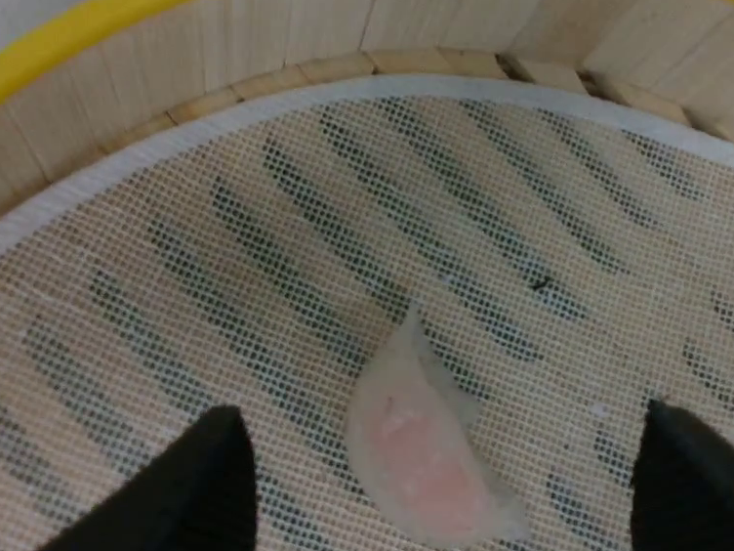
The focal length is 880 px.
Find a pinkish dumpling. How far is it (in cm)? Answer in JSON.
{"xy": [437, 492], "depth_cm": 15.7}
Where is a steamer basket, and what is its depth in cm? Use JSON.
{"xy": [585, 11], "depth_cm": 17.0}
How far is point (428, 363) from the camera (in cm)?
16.7
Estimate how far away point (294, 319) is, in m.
0.162
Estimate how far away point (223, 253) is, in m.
0.163
